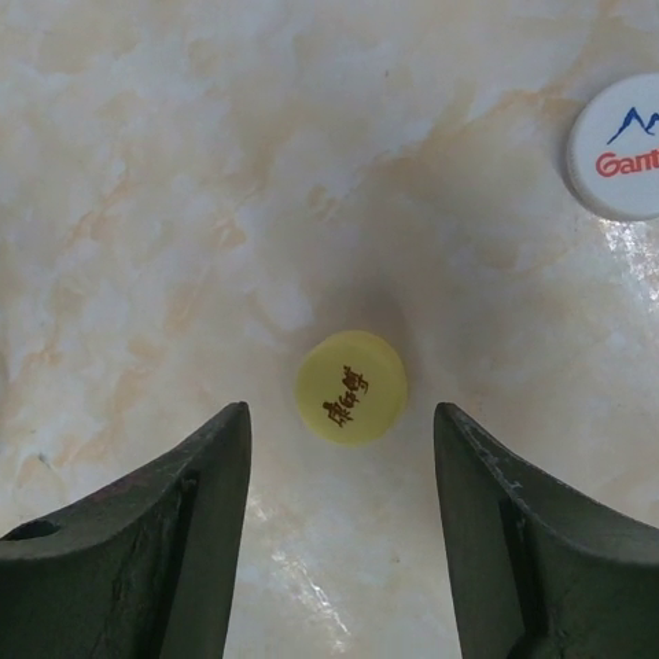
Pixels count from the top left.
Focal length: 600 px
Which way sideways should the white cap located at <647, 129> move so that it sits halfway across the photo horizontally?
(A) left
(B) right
(A) left
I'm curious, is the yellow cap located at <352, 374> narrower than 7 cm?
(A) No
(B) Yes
(B) Yes
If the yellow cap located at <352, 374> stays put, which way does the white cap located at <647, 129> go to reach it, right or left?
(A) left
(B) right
(A) left
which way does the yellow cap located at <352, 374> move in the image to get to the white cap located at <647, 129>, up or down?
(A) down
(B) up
(B) up
